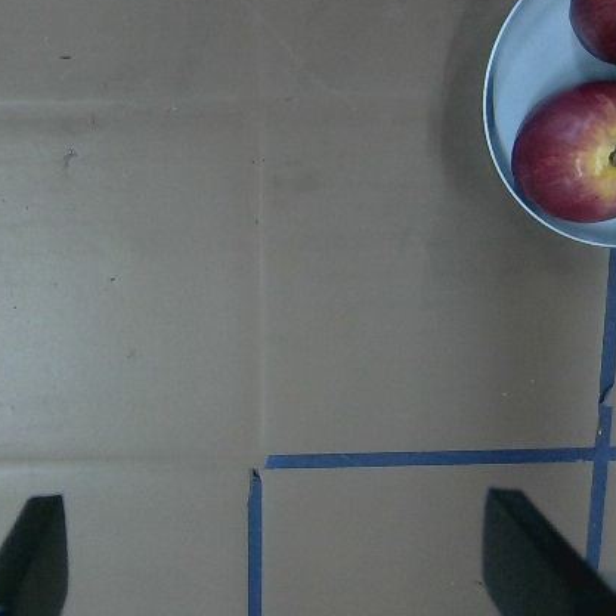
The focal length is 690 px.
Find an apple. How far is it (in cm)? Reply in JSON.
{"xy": [593, 151], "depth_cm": 36.5}
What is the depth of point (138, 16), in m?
0.418
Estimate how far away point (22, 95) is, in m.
0.425
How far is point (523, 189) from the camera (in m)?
0.408
